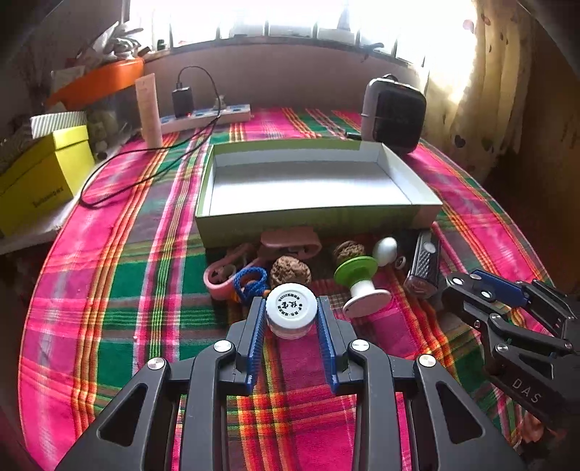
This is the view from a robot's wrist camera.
* **depth to the surface at <315, 170>:** 27.4 centimeters
* **the surface at <206, 180> depth value:** 20.5 centimeters
* **spatial distance the surface at <192, 200> to the surface at <420, 306>:** 24.6 centimeters
* **d(the surface at <462, 192>, the surface at <198, 129>):** 51.4 centimeters
* **depth at the surface at <192, 200>:** 22.6 centimeters
* **camera proximity the surface at <198, 129> vs the surface at <420, 306>:** The surface at <420, 306>
* **sensor-to-surface at <326, 192> distance:** 24.4 centimeters
* **the surface at <462, 192> depth:** 29.0 centimeters
